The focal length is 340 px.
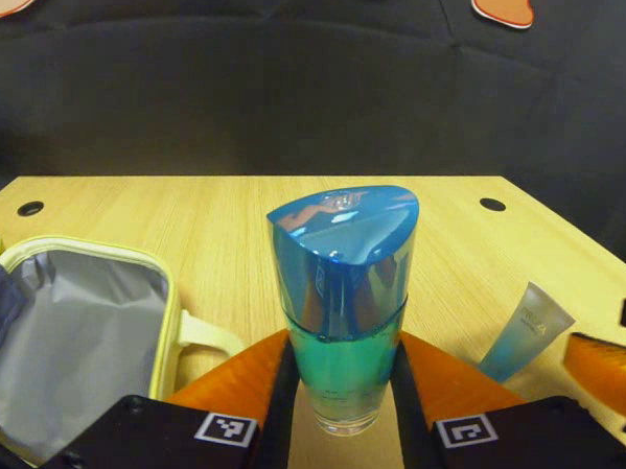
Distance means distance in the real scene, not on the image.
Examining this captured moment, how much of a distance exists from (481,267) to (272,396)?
418mm

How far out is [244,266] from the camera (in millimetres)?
420

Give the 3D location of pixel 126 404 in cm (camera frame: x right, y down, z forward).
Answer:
(-5.6, 6.0, 7.6)

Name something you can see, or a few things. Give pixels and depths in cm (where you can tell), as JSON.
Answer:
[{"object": "small cream-edged suitcase", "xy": [65, 337]}, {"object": "tall blue bottle", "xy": [343, 296], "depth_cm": 8.4}, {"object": "pale blue tube", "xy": [527, 332], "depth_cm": 20.7}]

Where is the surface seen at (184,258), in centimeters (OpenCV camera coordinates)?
(-17.1, 4.0, 42.3)

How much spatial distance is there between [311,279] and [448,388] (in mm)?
68

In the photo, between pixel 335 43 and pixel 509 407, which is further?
pixel 335 43

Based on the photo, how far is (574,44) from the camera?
0.48 meters

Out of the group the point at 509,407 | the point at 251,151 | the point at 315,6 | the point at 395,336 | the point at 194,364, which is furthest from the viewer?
the point at 251,151

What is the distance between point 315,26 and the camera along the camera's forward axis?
0.43 metres

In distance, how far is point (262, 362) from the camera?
0.406 ft

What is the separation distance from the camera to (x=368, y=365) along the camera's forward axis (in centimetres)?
10.9

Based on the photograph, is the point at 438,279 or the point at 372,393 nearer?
the point at 372,393

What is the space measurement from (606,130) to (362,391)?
106.2cm

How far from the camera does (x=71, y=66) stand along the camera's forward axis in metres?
0.41

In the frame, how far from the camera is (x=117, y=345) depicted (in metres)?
0.27

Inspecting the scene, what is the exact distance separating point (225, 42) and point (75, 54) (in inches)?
11.19

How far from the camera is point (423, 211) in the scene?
57.4 cm
